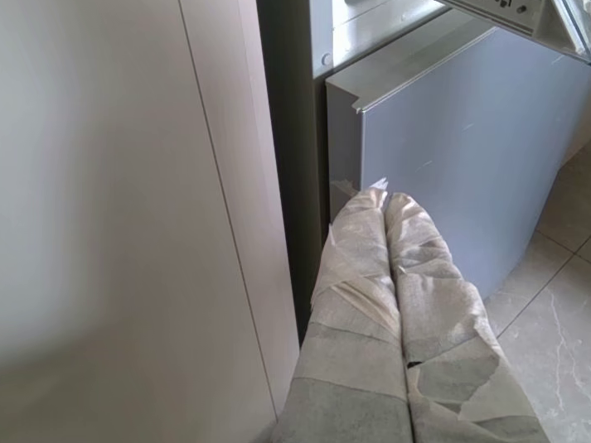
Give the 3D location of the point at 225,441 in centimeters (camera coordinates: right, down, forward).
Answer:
(-11.1, 35.0, 85.7)

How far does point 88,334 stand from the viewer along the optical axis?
1.678 feet

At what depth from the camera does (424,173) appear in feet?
2.058

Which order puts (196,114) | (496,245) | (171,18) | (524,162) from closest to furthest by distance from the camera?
(171,18) → (196,114) → (524,162) → (496,245)

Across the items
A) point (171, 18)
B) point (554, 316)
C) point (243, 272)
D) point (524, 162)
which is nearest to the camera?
point (171, 18)

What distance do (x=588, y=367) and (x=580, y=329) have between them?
9.7 cm

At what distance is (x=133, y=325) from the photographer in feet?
1.806

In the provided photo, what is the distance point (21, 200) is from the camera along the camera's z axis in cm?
39.3

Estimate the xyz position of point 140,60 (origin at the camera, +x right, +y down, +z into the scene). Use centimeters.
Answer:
(-11.0, -11.5, 39.7)

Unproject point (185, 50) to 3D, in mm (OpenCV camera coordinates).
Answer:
(-83, -128, 418)

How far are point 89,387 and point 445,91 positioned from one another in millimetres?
472

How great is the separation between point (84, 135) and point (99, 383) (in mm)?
285

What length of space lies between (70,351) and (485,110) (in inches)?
20.77

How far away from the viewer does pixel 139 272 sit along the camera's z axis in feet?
1.693

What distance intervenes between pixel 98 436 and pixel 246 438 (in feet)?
1.167

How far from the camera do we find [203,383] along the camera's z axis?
712 millimetres

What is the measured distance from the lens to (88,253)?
460 millimetres

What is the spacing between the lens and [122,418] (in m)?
0.622

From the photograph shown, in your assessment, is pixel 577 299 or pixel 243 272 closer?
pixel 243 272

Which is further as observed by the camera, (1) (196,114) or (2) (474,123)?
(2) (474,123)

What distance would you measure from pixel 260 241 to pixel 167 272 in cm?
12.5

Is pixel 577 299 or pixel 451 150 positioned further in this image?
pixel 577 299

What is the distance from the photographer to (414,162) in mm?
594
